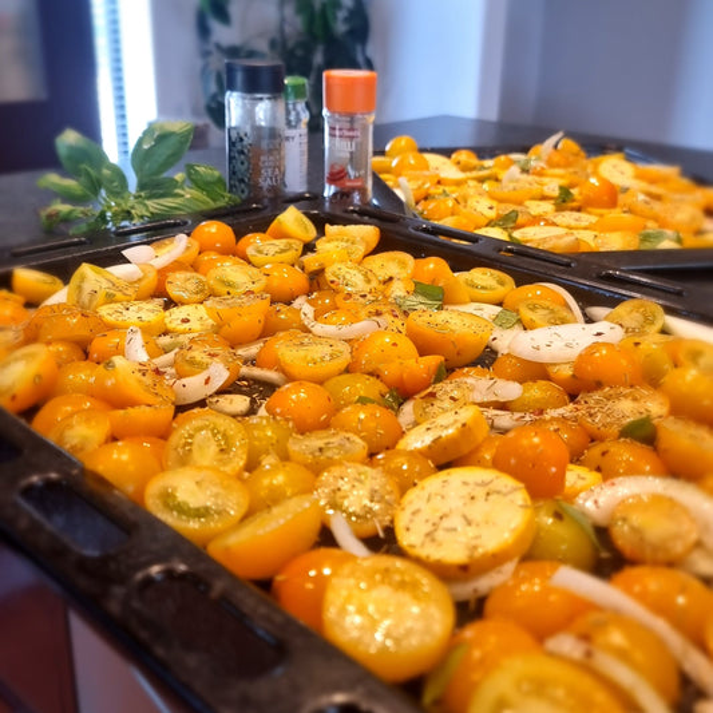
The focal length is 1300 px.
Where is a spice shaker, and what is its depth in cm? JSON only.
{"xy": [254, 129], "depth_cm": 113.0}
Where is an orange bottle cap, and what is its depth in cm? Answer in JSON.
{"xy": [349, 91], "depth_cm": 110.5}
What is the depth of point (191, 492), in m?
0.69
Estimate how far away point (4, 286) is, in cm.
94.0
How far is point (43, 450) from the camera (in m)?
0.70
